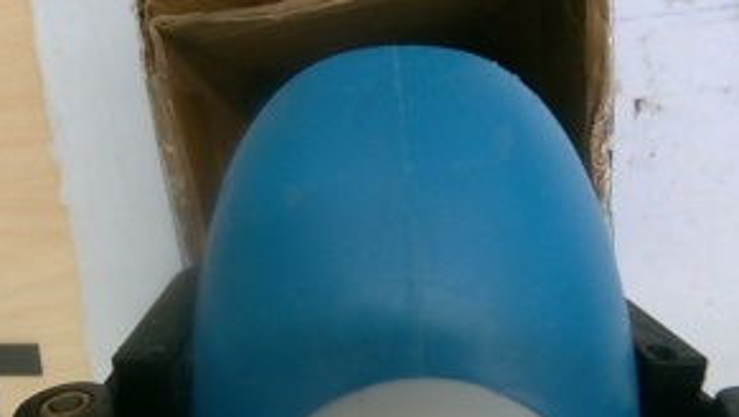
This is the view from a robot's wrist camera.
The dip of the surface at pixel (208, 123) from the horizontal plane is 88 degrees.
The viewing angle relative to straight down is 7 degrees.
